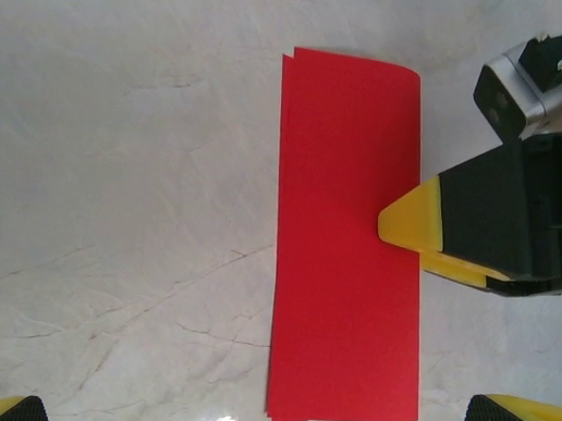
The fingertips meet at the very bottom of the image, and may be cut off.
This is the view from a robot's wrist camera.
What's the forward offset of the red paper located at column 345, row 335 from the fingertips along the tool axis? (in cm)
11.7
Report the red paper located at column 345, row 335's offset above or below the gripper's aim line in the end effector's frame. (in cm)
6.5 down
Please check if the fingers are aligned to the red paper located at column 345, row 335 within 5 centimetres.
No
